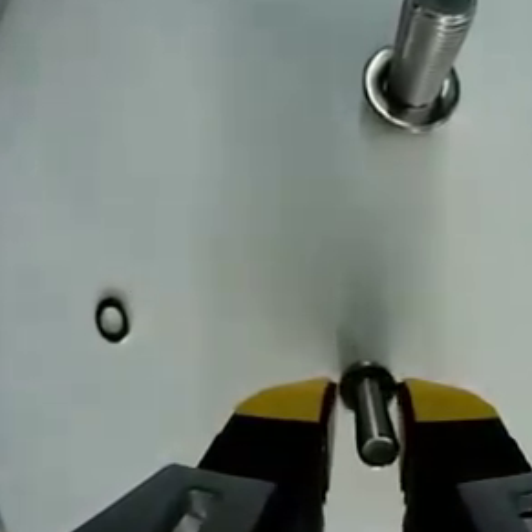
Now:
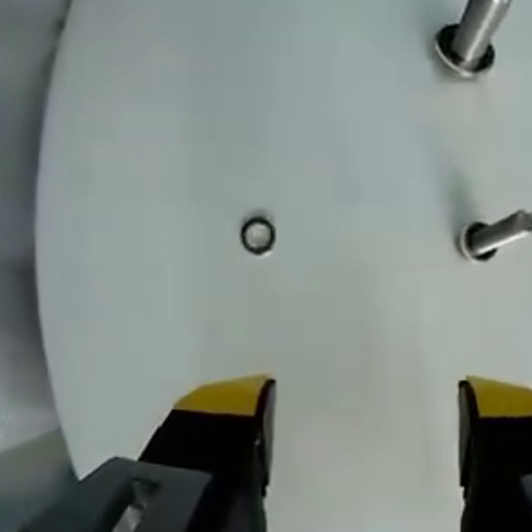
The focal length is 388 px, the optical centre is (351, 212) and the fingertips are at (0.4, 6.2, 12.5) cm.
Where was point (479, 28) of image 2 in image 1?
[425, 61]
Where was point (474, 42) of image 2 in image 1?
[420, 83]
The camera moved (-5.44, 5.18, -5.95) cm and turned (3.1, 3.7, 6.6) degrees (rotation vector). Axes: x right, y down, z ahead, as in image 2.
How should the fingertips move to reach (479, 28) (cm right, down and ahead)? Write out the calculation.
Match in image 1: (425, 61)
Lens distortion: too large to triangulate
Depth by eye ≈ 17.1 cm
Right of the camera ≈ 6.4 cm
Down from the camera ≈ -9.2 cm
Offset = (right, down, depth) − fingertips = (6.4, -9.2, 17.1) − (0.4, 6.2, 12.5) = (6.0, -15.4, 4.6) cm
Would the fingertips close on that exact spot? no
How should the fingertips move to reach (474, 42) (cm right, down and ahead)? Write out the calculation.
Match in image 1: (420, 83)
Lens distortion: too large to triangulate
Depth by eye ≈ 18.3 cm
Right of the camera ≈ 6.5 cm
Down from the camera ≈ -8.9 cm
Offset = (right, down, depth) − fingertips = (6.5, -8.9, 18.3) − (0.4, 6.2, 12.5) = (6.1, -15.1, 5.8) cm
Would the fingertips close on that exact spot? no
